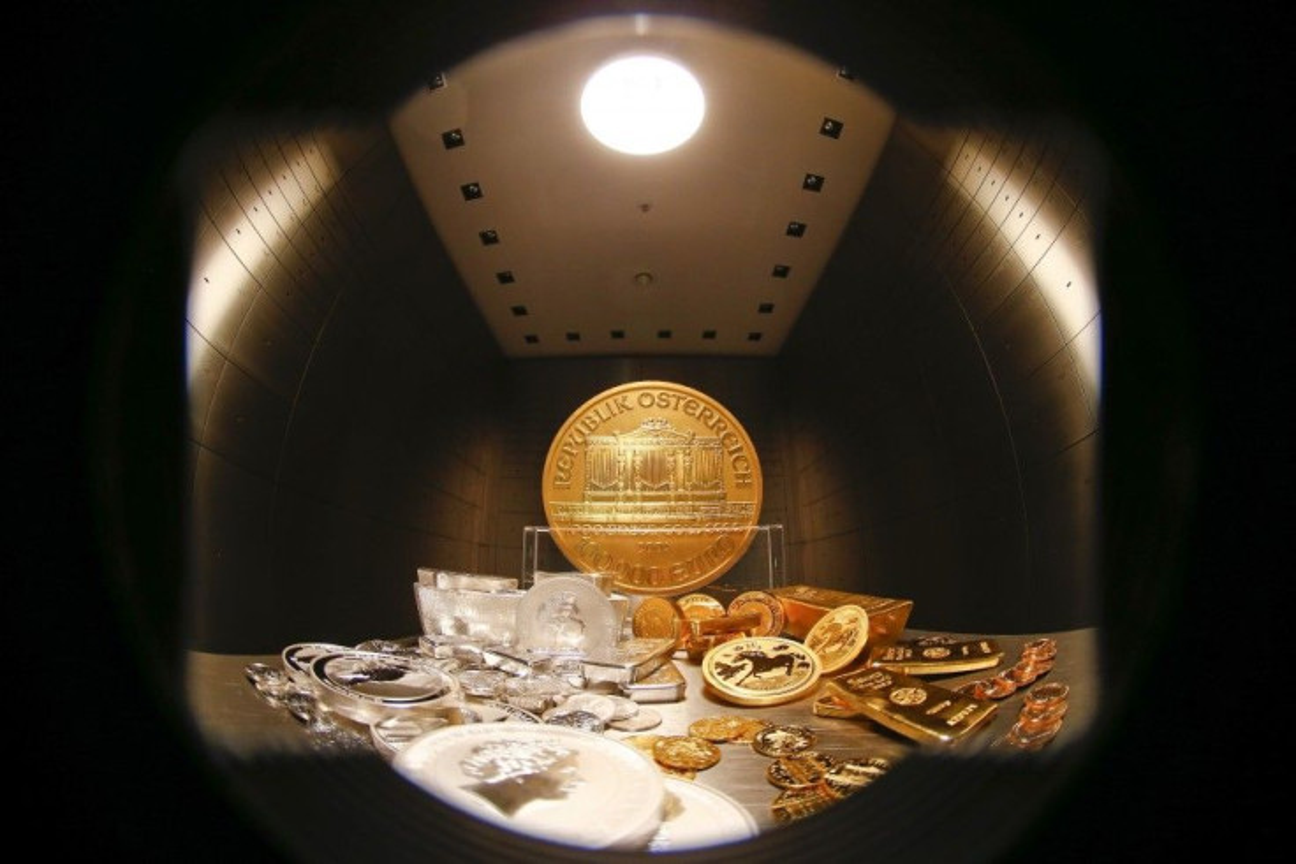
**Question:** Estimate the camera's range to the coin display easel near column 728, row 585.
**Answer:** approximately 1.2m

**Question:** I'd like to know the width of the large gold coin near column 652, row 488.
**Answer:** approximately 0.4m

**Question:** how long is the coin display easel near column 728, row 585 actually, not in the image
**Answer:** approximately 0.4m

